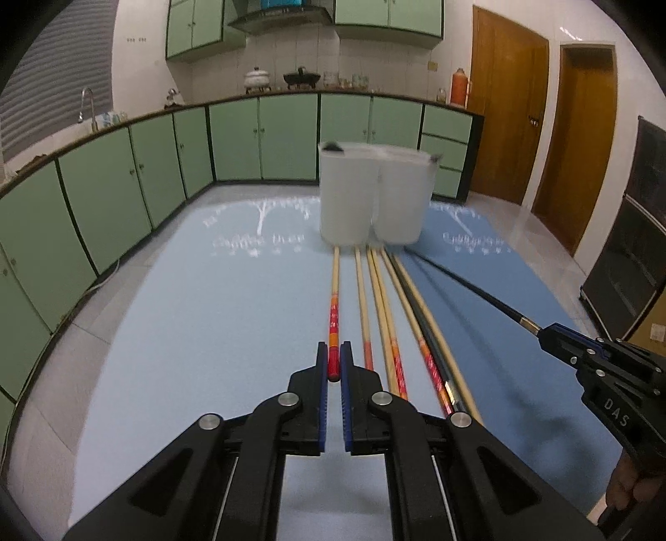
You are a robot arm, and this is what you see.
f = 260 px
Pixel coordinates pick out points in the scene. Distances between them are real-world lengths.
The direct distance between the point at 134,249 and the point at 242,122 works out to 1.2 meters.
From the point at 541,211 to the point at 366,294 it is 3.0 meters.
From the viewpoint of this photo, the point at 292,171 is 1.9 meters away.
